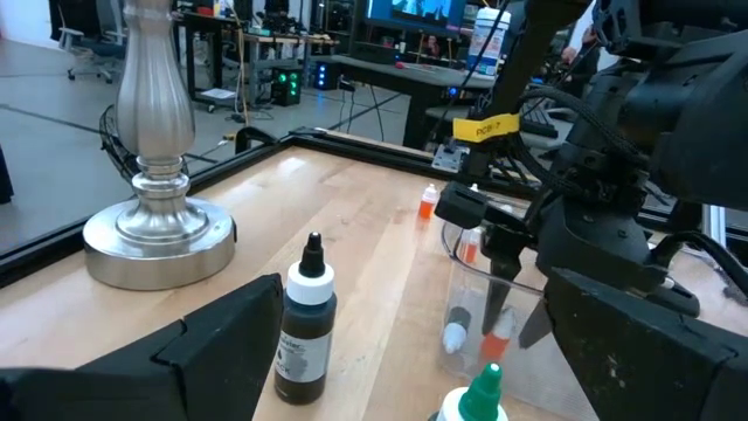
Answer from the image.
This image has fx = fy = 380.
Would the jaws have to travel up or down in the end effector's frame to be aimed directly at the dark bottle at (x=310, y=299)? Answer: Down.
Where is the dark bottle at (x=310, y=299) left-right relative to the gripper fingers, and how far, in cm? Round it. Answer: Left 5 centimetres.
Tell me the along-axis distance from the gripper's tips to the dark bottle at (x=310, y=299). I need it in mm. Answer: 92 millimetres.
